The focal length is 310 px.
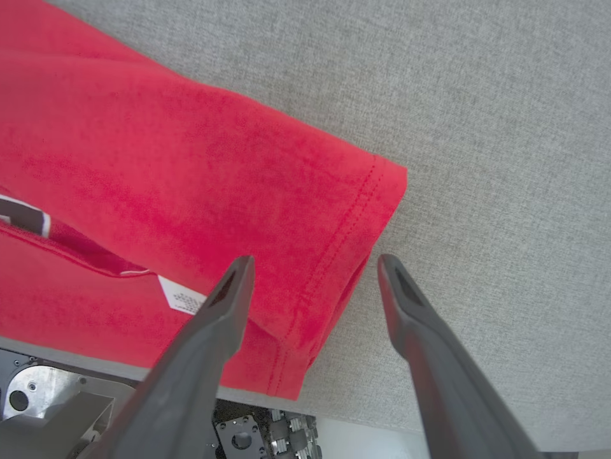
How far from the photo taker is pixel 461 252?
158 mm

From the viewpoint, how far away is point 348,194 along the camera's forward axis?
0.438ft

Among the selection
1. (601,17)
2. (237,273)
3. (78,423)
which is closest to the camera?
(237,273)

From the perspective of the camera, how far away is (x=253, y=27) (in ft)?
0.435

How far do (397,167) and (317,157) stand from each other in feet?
0.114

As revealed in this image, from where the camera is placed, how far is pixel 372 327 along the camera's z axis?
16.7 cm

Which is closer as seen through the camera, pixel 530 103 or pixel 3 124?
pixel 3 124

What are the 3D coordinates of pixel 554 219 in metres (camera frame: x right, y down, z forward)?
(0.133, -0.005, 0.158)

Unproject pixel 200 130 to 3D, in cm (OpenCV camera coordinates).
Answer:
(-4.2, -4.0, 12.8)

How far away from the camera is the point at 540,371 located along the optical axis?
179 millimetres

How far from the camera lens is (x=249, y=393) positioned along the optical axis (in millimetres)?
174

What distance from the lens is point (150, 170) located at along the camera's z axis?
0.134m

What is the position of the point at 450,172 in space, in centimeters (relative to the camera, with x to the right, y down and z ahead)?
(7.1, -2.8, 14.9)

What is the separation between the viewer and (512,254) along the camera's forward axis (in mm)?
160

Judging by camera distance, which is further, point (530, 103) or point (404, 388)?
point (404, 388)

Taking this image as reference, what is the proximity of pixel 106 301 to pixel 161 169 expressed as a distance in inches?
2.72

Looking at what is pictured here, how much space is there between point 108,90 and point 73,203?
0.165ft

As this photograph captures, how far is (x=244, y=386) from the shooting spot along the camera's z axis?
0.552ft

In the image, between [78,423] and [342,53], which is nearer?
[342,53]

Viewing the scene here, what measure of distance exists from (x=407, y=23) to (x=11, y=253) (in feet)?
0.663

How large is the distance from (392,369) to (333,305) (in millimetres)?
64

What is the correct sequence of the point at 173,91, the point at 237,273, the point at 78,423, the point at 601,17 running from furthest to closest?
the point at 78,423 → the point at 601,17 → the point at 173,91 → the point at 237,273

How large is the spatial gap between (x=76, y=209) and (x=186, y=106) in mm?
66
